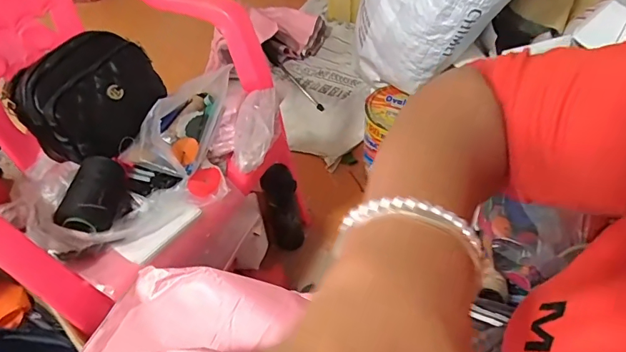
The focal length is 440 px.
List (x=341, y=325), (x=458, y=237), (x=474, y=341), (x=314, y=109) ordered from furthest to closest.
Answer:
(x=314, y=109) > (x=474, y=341) > (x=458, y=237) > (x=341, y=325)

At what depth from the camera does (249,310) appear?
16.72 inches

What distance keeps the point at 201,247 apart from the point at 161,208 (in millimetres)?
78

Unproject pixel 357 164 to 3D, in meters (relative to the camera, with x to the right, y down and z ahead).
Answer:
(0.109, -0.027, 1.066)

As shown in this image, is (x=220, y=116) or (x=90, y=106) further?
(x=220, y=116)

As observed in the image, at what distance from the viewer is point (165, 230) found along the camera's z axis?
0.59m

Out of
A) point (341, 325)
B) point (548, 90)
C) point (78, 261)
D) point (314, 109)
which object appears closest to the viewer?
point (341, 325)

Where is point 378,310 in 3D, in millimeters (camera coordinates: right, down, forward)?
(19, 39, 128)

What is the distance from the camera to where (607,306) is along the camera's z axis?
7.38 inches

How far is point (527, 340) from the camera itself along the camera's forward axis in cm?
22.2

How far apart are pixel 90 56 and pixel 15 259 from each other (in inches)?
11.72

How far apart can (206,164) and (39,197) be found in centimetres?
22.0

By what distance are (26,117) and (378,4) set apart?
64.1cm

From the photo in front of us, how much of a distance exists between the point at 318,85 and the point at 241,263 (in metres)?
0.63

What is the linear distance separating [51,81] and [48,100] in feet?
0.09

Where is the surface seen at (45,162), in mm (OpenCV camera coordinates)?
(-417, -22, 681)

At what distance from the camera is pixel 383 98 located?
92.7 cm

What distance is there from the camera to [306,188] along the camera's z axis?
3.258 ft

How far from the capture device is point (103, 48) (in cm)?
63.8

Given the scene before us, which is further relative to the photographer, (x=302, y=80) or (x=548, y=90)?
(x=302, y=80)

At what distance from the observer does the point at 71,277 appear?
525 mm

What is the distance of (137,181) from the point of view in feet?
2.08

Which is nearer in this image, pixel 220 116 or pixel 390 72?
pixel 220 116
